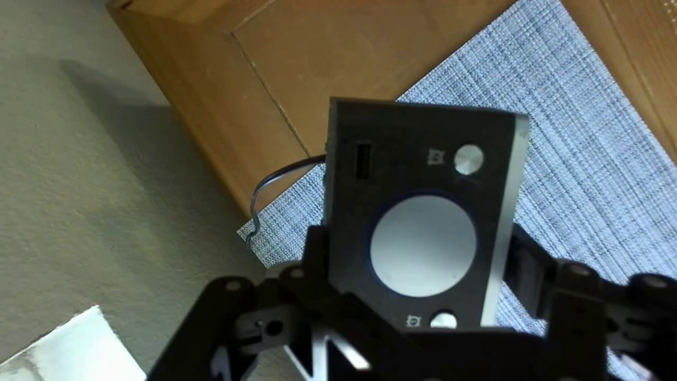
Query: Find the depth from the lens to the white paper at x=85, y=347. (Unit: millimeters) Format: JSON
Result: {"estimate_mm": 284}
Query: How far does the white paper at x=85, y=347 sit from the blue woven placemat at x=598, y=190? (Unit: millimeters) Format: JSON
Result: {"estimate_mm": 419}
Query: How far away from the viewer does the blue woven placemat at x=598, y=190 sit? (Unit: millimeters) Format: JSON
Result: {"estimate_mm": 323}
